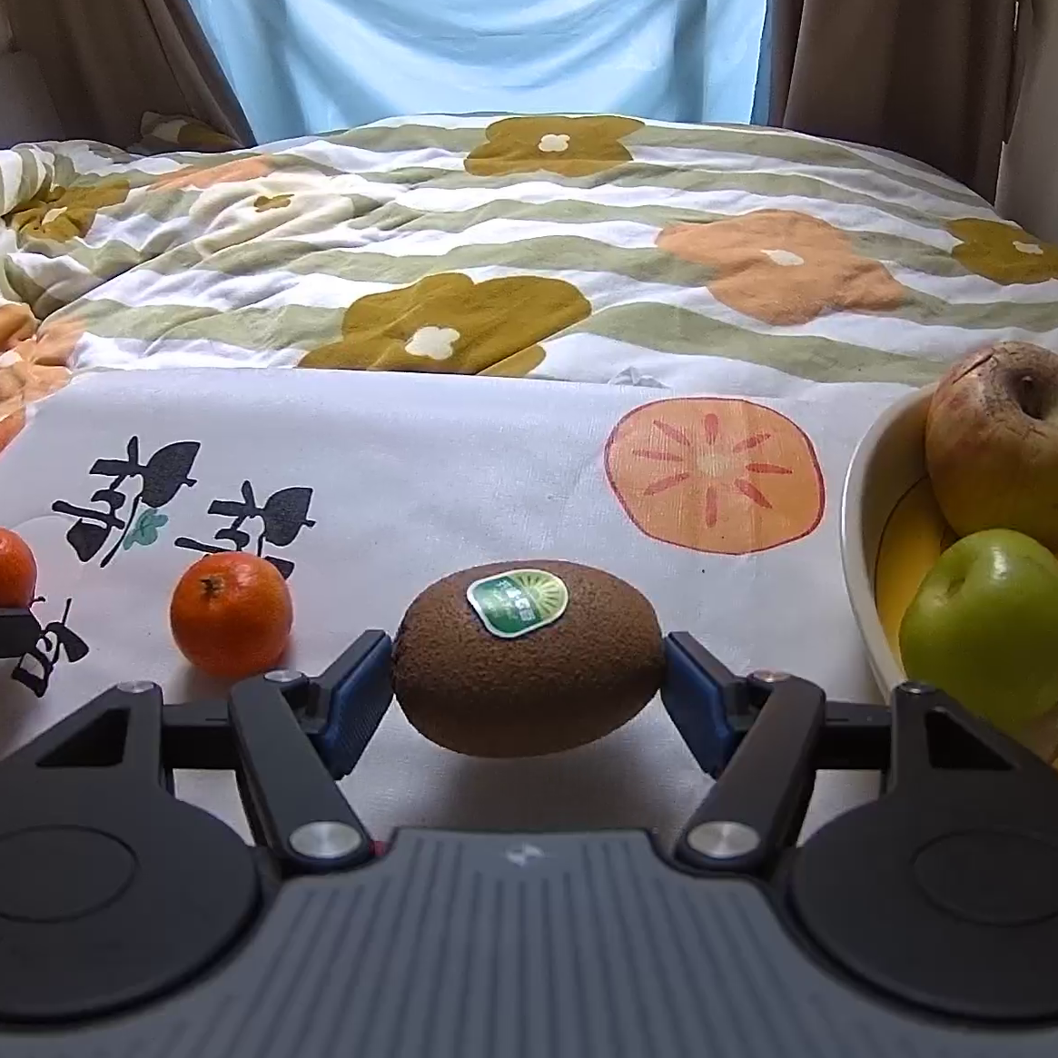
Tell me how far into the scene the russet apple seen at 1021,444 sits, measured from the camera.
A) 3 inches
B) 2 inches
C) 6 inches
C
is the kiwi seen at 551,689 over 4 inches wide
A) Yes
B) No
B
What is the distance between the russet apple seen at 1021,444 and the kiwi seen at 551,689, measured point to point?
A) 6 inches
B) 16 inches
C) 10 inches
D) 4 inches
A
